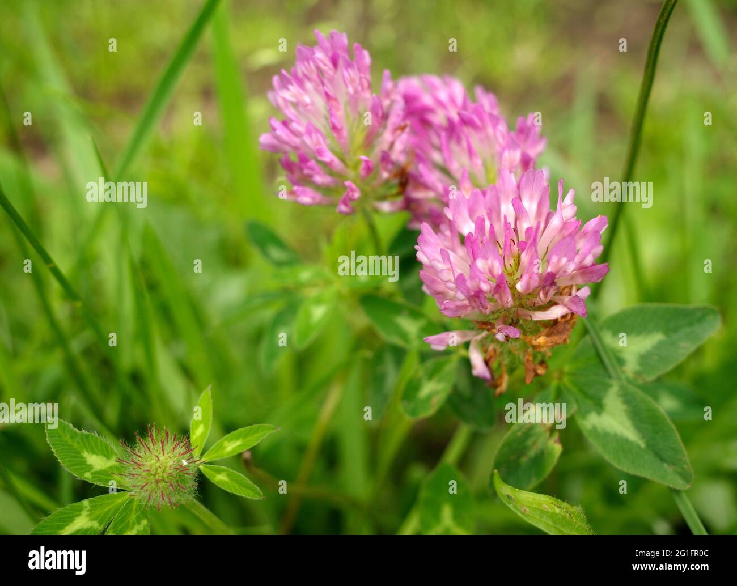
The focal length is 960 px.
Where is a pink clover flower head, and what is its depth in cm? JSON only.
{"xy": [511, 265], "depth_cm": 14.0}
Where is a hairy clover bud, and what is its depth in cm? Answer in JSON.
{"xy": [161, 468], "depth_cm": 13.9}
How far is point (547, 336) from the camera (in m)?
0.141
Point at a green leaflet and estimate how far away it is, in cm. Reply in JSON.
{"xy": [648, 338], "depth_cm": 16.0}
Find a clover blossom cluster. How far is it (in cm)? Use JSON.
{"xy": [443, 196], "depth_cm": 15.6}
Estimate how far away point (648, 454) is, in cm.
14.6
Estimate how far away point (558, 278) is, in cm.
13.7
